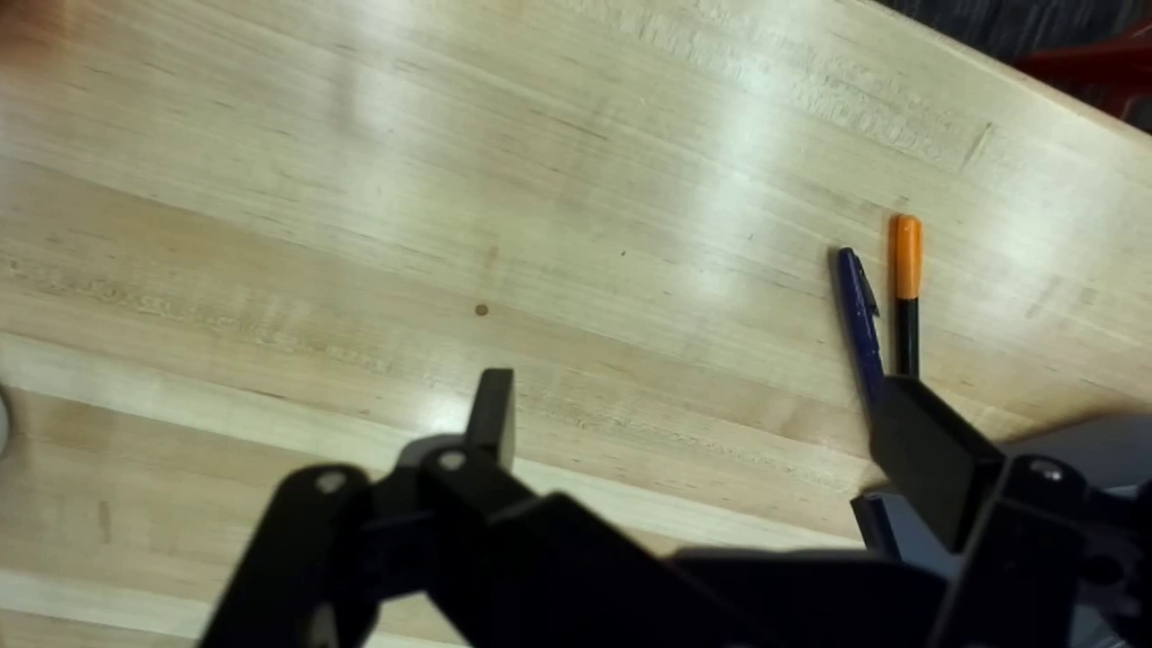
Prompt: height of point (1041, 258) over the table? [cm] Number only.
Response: 0.0

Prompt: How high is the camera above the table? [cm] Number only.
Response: 29.6

